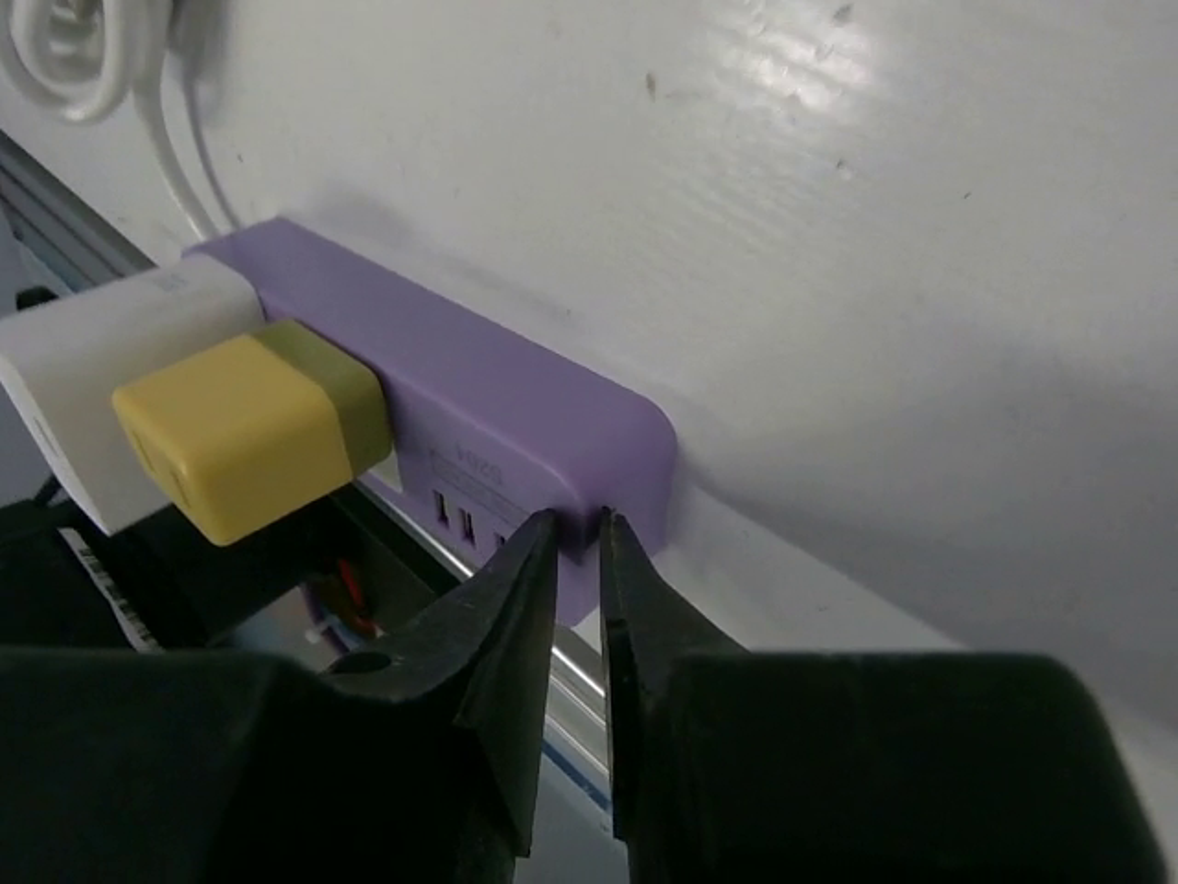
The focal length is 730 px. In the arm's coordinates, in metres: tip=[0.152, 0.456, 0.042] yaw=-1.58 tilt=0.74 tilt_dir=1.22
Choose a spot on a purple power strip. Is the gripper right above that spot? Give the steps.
Purple power strip: at (508, 431)
Going straight down, the gripper lands at: (620, 495)
Gap right in the image ≈ -0.019 m
Gap up in the image ≈ 0.016 m
Image right, in the arm's axes = (cos(yaw), sin(yaw)) = (cos(-1.58), sin(-1.58)) = (-0.009, -1.000)
Image up, in the arm's axes = (-sin(yaw), cos(yaw)) = (1.000, -0.009)
Move = gap right * image right + gap up * image up = -0.019 * (-0.009, -1.000) + 0.016 * (1.000, -0.009) = (0.016, 0.019) m
New position = tip + move = (0.152, 0.456) + (0.016, 0.019) = (0.168, 0.475) m
Distance to move = sqrt(0.016^2 + 0.019^2) = 0.025 m
Lined up (within 0.02 m)? 0.025 >= 0.02, so no
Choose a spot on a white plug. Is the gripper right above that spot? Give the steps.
White plug: at (70, 350)
Going straight down, the gripper lands at: (620, 495)
Gap right in the image ≈ -0.110 m
Gap up in the image ≈ 0.023 m
Image right, in the arm's axes = (cos(yaw), sin(yaw)) = (cos(-1.58), sin(-1.58)) = (-0.009, -1.000)
Image up, in the arm's axes = (-sin(yaw), cos(yaw)) = (1.000, -0.009)
Move = gap right * image right + gap up * image up = -0.110 * (-0.009, -1.000) + 0.023 * (1.000, -0.009) = (0.024, 0.110) m
New position = tip + move = (0.152, 0.456) + (0.024, 0.110) = (0.176, 0.566) m
Distance to move = sqrt(0.024^2 + 0.110^2) = 0.113 m
Lined up (within 0.02 m)? 0.113 >= 0.02, so no
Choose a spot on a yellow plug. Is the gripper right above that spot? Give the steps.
Yellow plug: at (264, 422)
Going straight down, the gripper lands at: (620, 495)
Gap right in the image ≈ -0.058 m
Gap up in the image ≈ 0.017 m
Image right, in the arm's axes = (cos(yaw), sin(yaw)) = (cos(-1.58), sin(-1.58)) = (-0.009, -1.000)
Image up, in the arm's axes = (-sin(yaw), cos(yaw)) = (1.000, -0.009)
Move = gap right * image right + gap up * image up = -0.058 * (-0.009, -1.000) + 0.017 * (1.000, -0.009) = (0.018, 0.058) m
New position = tip + move = (0.152, 0.456) + (0.018, 0.058) = (0.170, 0.514) m
Distance to move = sqrt(0.018^2 + 0.058^2) = 0.061 m
Lined up (within 0.02 m)? 0.061 >= 0.02, so no
